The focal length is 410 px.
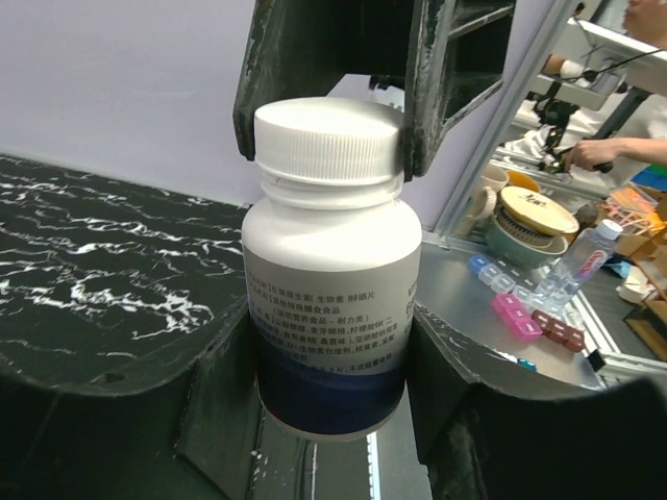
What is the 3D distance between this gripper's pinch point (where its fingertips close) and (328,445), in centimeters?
34.4

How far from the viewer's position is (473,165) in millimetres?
742

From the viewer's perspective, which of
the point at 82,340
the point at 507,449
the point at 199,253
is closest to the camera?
the point at 507,449

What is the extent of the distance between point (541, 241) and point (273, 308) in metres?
0.75

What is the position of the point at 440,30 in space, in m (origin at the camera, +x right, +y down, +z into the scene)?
(0.023, -0.049, 0.088)

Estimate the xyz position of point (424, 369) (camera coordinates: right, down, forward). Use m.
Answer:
(0.024, 0.031, 0.107)

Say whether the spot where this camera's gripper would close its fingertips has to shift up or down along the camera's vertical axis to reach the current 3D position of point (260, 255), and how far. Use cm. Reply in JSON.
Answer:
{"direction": "up", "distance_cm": 1.9}

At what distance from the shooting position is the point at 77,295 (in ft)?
1.62

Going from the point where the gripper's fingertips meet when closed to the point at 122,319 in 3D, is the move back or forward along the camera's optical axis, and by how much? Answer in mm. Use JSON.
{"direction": "forward", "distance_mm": 337}

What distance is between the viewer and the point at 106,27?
60.3 centimetres

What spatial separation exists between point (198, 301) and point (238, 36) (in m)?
0.40

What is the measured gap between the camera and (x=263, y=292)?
10.7 centimetres

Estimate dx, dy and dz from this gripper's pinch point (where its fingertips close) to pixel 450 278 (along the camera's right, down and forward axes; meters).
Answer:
(0.209, 0.025, 0.580)

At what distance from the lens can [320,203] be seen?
9.3cm

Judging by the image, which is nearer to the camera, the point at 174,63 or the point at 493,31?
the point at 493,31

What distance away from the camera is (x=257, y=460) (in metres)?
0.41

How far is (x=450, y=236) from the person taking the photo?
833mm

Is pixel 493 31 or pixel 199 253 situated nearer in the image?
pixel 493 31

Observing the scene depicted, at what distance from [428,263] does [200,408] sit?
2.291 ft

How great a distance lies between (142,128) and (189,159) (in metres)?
0.09

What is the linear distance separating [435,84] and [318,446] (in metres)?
0.42

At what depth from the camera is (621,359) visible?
648 mm

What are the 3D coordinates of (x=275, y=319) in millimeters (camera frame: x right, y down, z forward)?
(-16, 17, 108)

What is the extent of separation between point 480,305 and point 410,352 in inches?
24.06

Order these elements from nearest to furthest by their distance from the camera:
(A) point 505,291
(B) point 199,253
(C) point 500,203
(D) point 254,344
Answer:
(D) point 254,344 < (B) point 199,253 < (A) point 505,291 < (C) point 500,203

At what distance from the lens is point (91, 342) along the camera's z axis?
1.488ft
